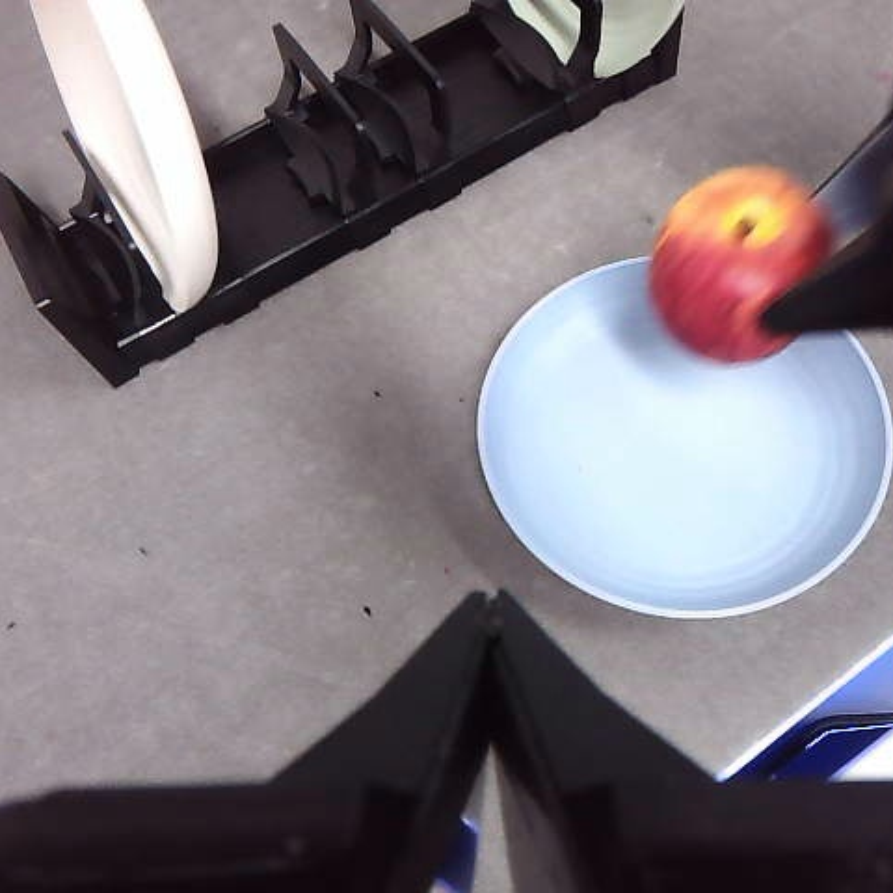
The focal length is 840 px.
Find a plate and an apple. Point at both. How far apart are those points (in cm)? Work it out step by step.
Plate: pixel (683, 467), depth ≈ 42.4 cm
Apple: pixel (735, 261), depth ≈ 33.9 cm
Gap across the image ≈ 8.5 cm
Depth gap = 42.4 - 33.9 = 8.5 cm
Straight-line distance = √(gap across the image² + depth gap²) = √(8.5² + 8.5²) = 12.0 cm
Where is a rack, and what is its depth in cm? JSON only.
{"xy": [328, 157], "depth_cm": 51.3}
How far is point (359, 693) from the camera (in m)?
0.40
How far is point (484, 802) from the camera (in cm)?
37.7
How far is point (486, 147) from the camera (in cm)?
51.4
